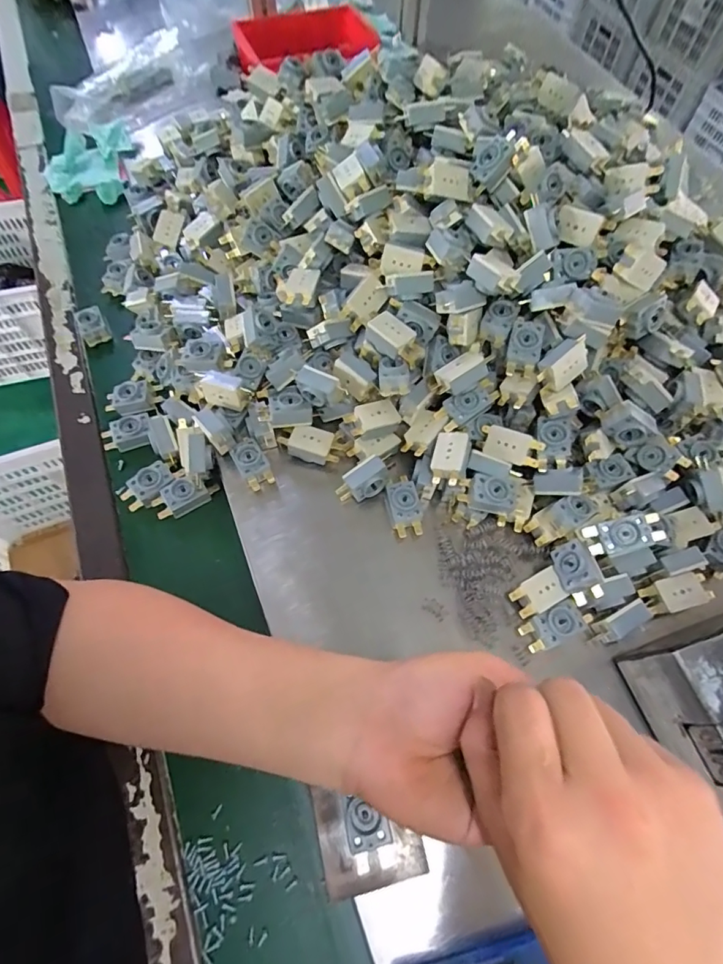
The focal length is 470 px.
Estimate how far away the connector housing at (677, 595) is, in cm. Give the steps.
Edge pixels: (644, 601), (705, 581)
Actual size ≈ 5.3 cm
Apparent size = √((705 - 644)² + (601 - 581)²) = 64 px
Depth = focal length · actual size / apparent size = 470 · 5.3 / 64 = 38.9 cm
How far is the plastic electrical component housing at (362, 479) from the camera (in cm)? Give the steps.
Edge pixels: (339, 497), (386, 467)
Actual size ≈ 5.0 cm
Apparent size = √((386 - 339)² + (497 - 467)²) = 56 px
Depth = focal length · actual size / apparent size = 470 · 5.0 / 56 = 42.0 cm
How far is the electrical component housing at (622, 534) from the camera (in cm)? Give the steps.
Edge pixels: (580, 538), (660, 517)
Actual size ≈ 6.8 cm
Apparent size = √((660 - 580)² + (538 - 517)²) = 83 px
Depth = focal length · actual size / apparent size = 470 · 6.8 / 83 = 38.5 cm
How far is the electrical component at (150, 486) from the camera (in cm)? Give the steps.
Edge pixels: (122, 501), (166, 464)
Actual size ≈ 5.4 cm
Apparent size = √((166 - 122)² + (501 - 464)²) = 57 px
Depth = focal length · actual size / apparent size = 470 · 5.4 / 57 = 44.5 cm
